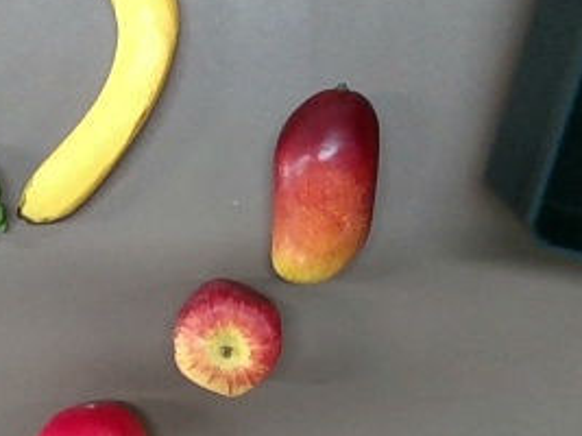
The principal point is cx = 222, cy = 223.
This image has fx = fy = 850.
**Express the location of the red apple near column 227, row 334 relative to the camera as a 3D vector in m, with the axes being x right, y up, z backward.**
(0.003, -0.067, -0.508)

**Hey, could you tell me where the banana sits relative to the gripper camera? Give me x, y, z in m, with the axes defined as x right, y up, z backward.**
(-0.079, 0.045, -0.515)

